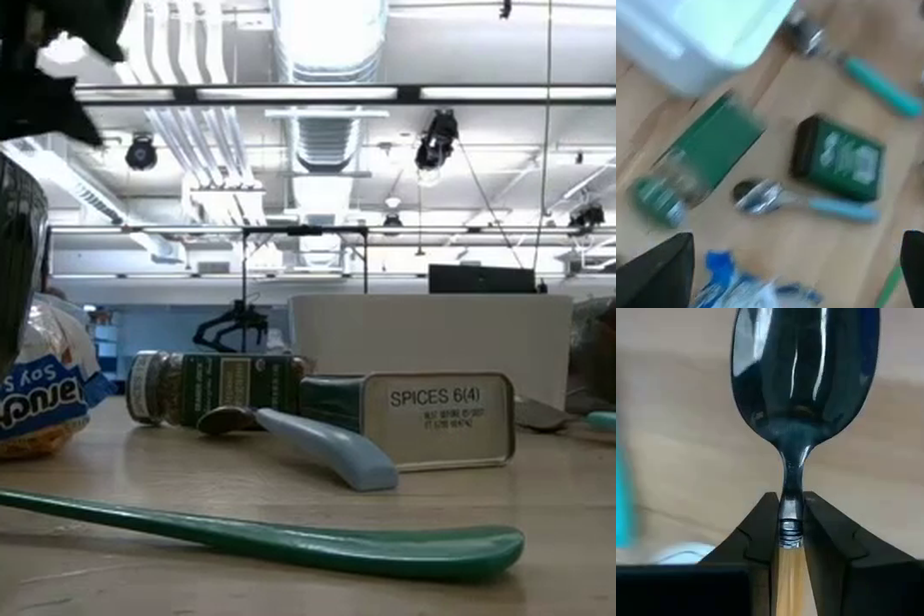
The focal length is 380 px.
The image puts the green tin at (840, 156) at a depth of three hundred forty millimetres.
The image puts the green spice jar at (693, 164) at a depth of two hundred fifty-eight millimetres.
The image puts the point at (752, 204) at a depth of three hundred eleven millimetres.
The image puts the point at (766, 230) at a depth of three hundred twenty millimetres.
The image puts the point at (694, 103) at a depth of three hundred sixteen millimetres.
